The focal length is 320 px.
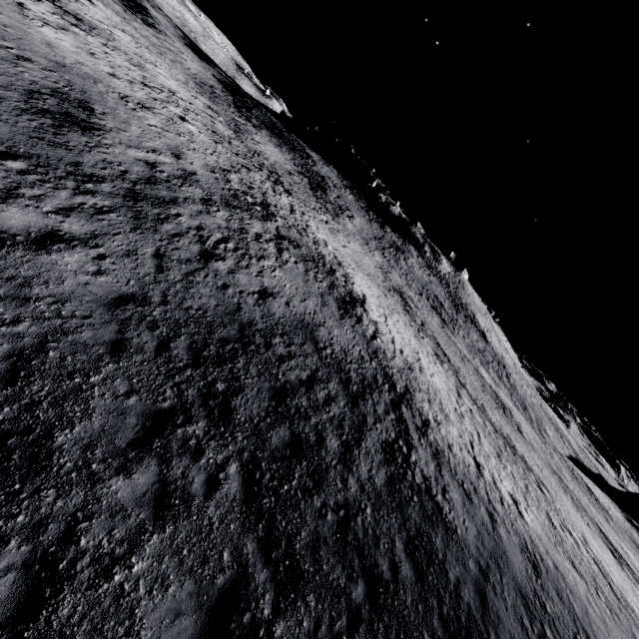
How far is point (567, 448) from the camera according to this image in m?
63.4

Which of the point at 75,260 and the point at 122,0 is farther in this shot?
the point at 122,0

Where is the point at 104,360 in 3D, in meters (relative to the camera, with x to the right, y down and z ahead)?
(-5.43, 1.05, 8.06)

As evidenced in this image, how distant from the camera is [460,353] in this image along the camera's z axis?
47969 mm

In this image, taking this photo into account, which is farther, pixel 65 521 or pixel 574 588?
pixel 574 588

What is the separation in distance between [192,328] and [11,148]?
8423mm

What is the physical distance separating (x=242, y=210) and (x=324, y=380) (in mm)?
12633

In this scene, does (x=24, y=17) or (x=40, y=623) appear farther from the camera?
(x=24, y=17)

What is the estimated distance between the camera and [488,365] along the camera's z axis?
59094mm

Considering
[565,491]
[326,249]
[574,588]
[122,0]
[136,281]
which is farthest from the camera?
[122,0]

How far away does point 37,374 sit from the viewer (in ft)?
22.7

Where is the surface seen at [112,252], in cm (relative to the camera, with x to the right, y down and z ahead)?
(-689, -224, 1062)

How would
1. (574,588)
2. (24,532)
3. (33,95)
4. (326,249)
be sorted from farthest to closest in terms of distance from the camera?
(326,249)
(574,588)
(33,95)
(24,532)

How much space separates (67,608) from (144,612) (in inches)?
46.3

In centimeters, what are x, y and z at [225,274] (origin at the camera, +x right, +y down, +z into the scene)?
(-414, -199, 1402)

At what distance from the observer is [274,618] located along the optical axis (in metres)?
6.57

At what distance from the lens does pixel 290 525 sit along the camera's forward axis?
8156 mm

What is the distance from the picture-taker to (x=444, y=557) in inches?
420

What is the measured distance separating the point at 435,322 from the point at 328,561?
4720 cm

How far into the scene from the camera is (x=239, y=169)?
26375 millimetres

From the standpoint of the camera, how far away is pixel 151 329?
959cm

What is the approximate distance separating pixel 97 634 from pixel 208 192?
18366mm

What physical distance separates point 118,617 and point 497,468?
70.6ft
